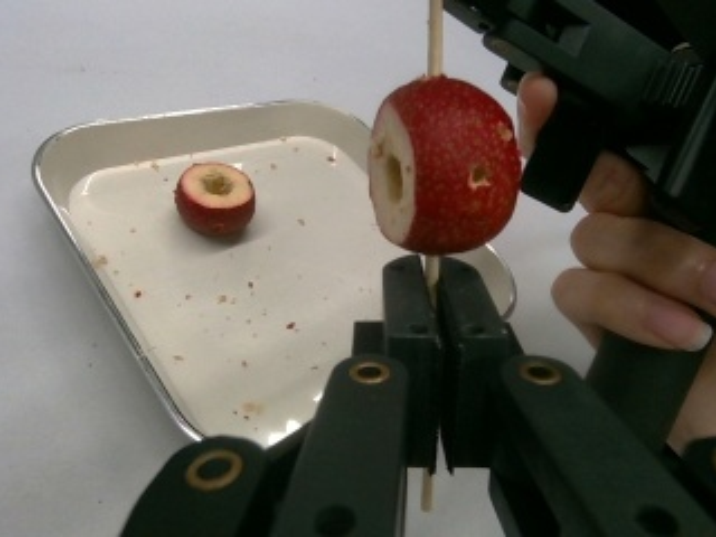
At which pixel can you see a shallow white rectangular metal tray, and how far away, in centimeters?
(126, 135), 19.8 centimeters

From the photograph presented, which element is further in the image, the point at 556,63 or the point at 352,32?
the point at 352,32

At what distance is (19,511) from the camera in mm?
119

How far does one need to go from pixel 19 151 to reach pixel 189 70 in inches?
4.19

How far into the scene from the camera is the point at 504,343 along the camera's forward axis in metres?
0.073

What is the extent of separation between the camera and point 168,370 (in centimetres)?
15.1

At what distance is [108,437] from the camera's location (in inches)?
5.34

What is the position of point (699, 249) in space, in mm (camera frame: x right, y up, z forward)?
(76, 4, 104)

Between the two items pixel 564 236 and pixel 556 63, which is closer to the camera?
pixel 556 63

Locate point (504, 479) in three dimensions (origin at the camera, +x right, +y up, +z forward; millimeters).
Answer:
(22, -32, 72)

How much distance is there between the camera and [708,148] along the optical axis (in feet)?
0.303

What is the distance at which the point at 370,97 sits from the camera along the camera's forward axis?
1.045 feet

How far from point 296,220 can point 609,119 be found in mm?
128

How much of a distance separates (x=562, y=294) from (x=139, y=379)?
0.126m

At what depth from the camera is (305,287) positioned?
0.190 metres

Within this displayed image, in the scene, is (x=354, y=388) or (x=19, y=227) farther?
(x=19, y=227)

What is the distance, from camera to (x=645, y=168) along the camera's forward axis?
13.5 centimetres

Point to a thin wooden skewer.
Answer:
[435, 34]

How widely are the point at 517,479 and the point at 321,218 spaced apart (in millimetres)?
164
